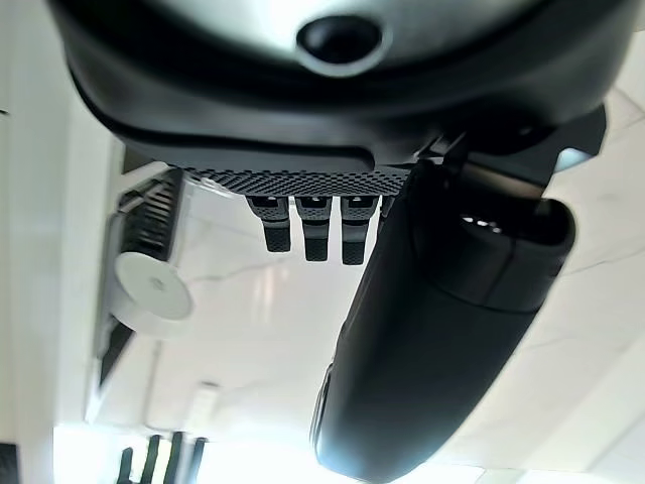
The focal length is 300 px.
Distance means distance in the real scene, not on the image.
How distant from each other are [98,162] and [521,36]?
334mm

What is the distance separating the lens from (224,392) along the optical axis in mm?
1117

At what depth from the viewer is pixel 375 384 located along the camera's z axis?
7.9cm

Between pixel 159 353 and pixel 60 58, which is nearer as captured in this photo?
pixel 60 58

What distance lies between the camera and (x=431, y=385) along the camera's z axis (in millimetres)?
74

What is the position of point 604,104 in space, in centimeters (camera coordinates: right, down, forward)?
(5.2, -2.9, 5.9)

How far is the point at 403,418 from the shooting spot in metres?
0.08

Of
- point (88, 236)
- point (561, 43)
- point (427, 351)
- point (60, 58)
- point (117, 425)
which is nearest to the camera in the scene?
point (561, 43)

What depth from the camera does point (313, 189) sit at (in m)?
0.10

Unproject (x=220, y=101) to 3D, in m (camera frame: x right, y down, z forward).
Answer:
(-0.021, -0.027, 0.054)

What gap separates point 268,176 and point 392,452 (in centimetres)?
8.3

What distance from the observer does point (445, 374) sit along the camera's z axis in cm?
7.2

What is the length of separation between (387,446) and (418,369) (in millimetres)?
29

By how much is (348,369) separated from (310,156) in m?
0.06

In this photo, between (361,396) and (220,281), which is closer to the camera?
(361,396)

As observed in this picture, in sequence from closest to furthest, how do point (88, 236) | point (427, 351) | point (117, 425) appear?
point (427, 351), point (88, 236), point (117, 425)

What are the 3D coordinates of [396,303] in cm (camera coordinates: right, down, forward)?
(1.3, 1.1, 6.8)

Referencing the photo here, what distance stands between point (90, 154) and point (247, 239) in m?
0.62

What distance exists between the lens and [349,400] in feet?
0.28

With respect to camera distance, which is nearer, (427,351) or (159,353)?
(427,351)

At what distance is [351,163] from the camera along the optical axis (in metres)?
0.07

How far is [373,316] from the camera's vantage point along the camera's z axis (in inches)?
2.91

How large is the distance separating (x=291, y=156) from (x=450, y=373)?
0.201 ft
